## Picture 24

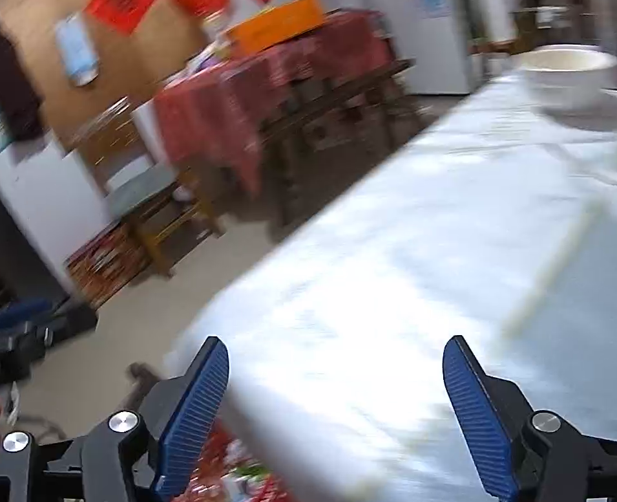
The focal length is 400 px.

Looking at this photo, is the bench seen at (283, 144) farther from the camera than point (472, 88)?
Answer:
nope
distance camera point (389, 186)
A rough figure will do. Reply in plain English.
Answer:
In camera coordinates, point (389, 186) has a depth of 35 centimetres.
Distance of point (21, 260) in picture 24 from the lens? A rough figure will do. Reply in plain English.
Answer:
Relative to the camera, point (21, 260) in picture 24 sits at a depth of 189 centimetres.
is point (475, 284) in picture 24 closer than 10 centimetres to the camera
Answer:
nope
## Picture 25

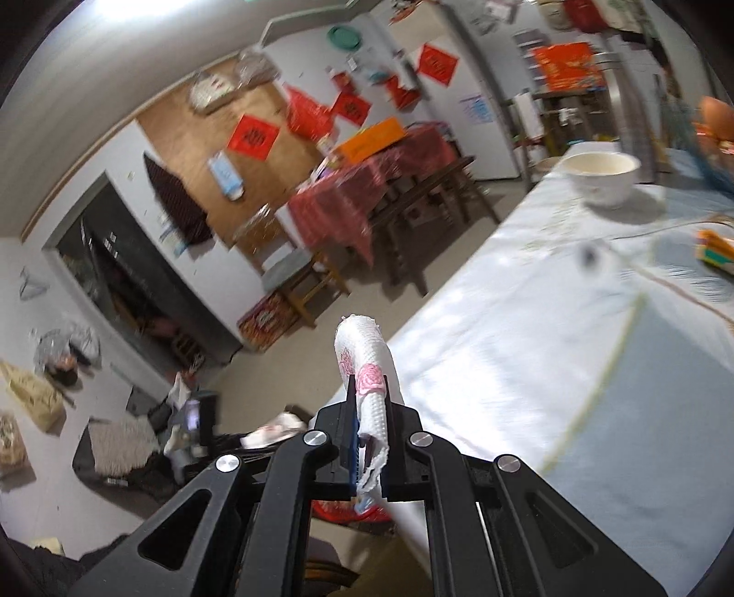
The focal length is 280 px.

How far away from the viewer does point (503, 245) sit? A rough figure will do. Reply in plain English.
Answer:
From the viewpoint of this photo, point (503, 245) is 32 centimetres away.
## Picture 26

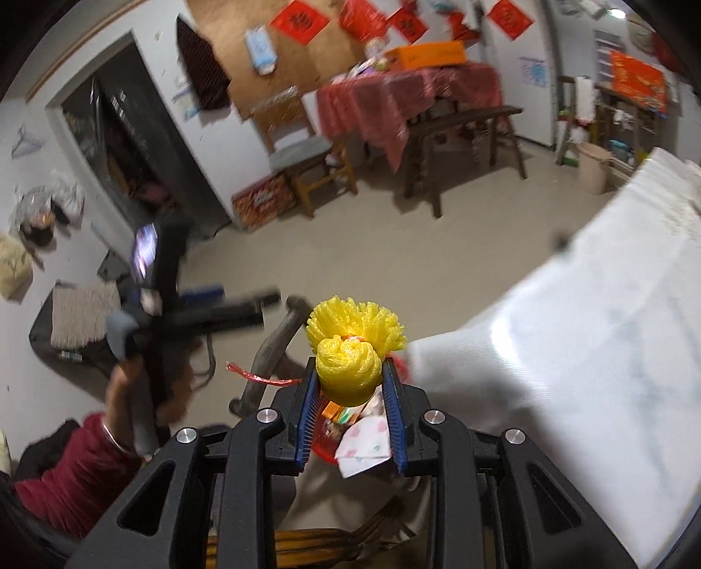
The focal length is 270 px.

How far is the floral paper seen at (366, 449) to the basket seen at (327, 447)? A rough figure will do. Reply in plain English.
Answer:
The basket seen at (327, 447) lies at a distance from the floral paper seen at (366, 449) of about 9 centimetres.
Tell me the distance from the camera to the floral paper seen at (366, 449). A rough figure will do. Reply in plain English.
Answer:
In camera coordinates, the floral paper seen at (366, 449) has a depth of 36 centimetres.
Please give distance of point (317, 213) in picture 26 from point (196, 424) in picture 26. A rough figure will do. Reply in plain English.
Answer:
From point (317, 213) in picture 26 to point (196, 424) in picture 26 it is 146 centimetres.
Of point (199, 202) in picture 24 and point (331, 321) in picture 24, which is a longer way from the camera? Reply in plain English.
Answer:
Comparing how far point (199, 202) in picture 24 and point (331, 321) in picture 24 are from the camera, the farther is point (199, 202) in picture 24.
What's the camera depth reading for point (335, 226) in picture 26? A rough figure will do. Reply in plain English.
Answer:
The picture puts point (335, 226) in picture 26 at a depth of 158 centimetres.
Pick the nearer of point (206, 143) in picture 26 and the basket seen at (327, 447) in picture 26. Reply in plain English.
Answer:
The nearer to the camera, of point (206, 143) in picture 26 and the basket seen at (327, 447) in picture 26, is the basket seen at (327, 447) in picture 26.
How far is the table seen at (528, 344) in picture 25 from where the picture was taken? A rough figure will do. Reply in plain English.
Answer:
The table seen at (528, 344) in picture 25 lies at roughly 21 centimetres from the camera.
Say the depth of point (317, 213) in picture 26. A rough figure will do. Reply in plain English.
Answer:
Point (317, 213) in picture 26 has a depth from the camera of 176 centimetres.
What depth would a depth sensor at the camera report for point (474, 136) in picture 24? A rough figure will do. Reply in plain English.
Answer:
The distance between the lens and point (474, 136) in picture 24 is 37 centimetres.
